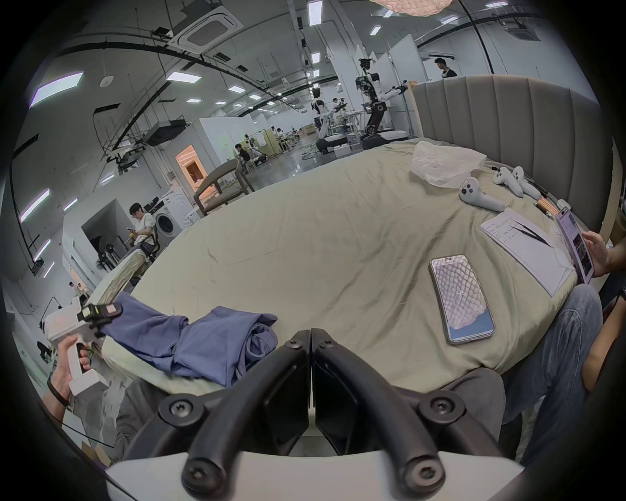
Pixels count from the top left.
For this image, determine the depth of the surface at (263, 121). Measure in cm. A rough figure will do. 628 centimetres
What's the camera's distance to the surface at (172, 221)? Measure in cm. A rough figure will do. 248 centimetres
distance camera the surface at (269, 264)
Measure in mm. 444 millimetres
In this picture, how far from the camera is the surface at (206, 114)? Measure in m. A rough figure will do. 5.77 metres
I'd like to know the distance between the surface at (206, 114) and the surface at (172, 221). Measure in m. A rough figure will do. 6.79 metres
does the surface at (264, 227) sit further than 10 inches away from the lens yes
